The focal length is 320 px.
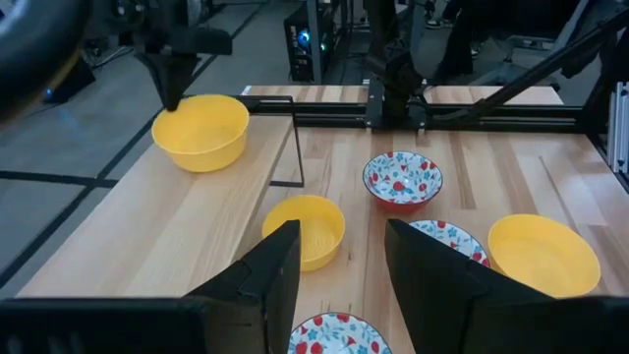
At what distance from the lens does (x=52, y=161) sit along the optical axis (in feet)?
6.988

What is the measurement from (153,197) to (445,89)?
685 millimetres

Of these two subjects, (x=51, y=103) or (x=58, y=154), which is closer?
(x=58, y=154)

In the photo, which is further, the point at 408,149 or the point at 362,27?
the point at 362,27

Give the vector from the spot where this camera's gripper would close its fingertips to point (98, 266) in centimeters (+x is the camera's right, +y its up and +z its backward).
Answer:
(-22.7, -6.7, -20.3)

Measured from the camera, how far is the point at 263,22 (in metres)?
3.842

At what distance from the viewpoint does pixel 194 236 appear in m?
0.329

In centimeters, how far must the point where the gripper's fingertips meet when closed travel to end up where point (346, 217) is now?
41.3

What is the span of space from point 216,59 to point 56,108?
145.0 cm

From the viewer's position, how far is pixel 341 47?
9.594 feet

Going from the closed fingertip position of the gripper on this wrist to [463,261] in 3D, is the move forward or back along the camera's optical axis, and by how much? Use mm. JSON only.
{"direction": "back", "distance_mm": 36}

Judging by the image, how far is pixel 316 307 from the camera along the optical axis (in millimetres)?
414

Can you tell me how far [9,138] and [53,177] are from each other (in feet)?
2.799

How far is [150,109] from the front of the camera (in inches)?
99.53

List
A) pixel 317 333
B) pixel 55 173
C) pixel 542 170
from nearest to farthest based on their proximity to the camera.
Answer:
pixel 317 333, pixel 542 170, pixel 55 173

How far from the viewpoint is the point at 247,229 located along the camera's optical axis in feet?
1.102

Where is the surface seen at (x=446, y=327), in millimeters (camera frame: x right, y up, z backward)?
(28, -32, -68)

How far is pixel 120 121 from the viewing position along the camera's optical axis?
7.971 ft

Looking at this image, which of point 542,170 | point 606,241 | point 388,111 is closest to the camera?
point 606,241

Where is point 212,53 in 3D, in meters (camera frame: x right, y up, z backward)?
(-0.118, 0.144, -0.359)

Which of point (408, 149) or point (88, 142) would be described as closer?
point (408, 149)

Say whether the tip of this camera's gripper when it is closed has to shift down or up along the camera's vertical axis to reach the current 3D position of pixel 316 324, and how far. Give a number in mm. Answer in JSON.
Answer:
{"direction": "down", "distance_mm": 139}

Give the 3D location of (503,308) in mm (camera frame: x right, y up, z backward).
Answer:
(30, -21, -51)

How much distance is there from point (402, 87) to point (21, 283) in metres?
1.862

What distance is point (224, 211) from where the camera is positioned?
1.152ft

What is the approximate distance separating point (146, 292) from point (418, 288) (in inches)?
11.14

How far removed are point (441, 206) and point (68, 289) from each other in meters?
0.492
